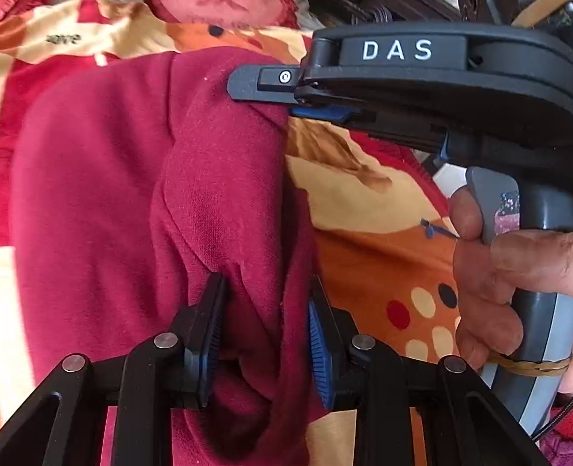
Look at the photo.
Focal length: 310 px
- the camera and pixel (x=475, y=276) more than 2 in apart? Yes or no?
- Yes
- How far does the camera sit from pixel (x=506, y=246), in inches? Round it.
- 3 in.
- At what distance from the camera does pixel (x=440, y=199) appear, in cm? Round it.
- Pixel (x=440, y=199) sits about 44 cm away.
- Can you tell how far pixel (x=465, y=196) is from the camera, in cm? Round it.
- That's 10 cm.
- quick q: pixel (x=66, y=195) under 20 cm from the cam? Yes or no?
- Yes
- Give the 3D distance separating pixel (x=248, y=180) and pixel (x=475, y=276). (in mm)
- My estimate is 91 mm.
